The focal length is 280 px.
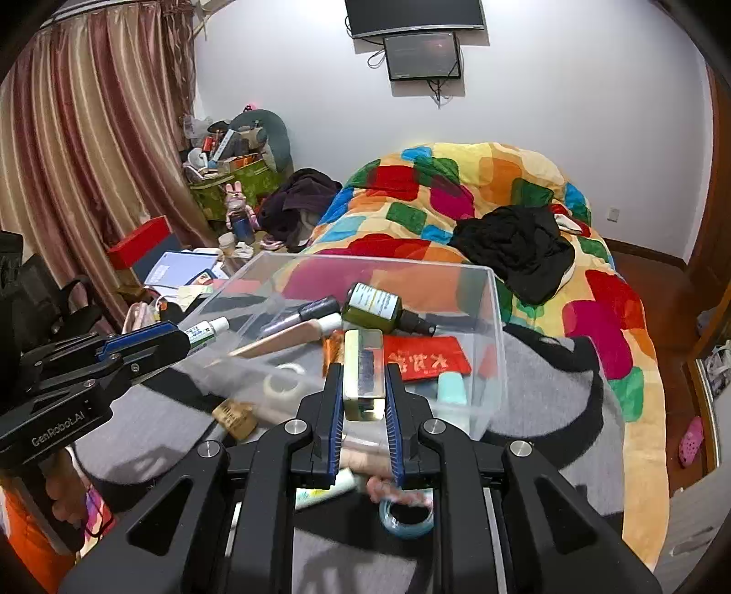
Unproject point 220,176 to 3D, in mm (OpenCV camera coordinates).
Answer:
(-880, -805, 1509)

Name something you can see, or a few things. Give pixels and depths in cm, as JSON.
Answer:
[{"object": "yellowish block", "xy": [363, 375], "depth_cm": 11.3}]

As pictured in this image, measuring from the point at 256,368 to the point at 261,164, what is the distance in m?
1.79

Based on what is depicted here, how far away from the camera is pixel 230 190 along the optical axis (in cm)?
109.0

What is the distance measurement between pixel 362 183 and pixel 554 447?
812 millimetres

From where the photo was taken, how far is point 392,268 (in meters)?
0.28

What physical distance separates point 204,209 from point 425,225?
1.69 m

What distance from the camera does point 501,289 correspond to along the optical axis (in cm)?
50.1

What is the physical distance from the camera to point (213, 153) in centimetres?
156.9

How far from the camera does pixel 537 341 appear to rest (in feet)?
0.78

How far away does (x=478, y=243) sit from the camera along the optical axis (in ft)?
1.87

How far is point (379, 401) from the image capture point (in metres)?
0.11

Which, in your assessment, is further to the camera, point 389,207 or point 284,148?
point 284,148

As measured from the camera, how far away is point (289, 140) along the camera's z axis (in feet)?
5.36

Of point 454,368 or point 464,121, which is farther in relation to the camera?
point 464,121

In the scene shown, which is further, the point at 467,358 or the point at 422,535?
the point at 467,358

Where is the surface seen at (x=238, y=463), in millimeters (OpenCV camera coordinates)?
(-35, 46, 66)

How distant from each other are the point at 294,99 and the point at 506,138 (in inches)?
52.59
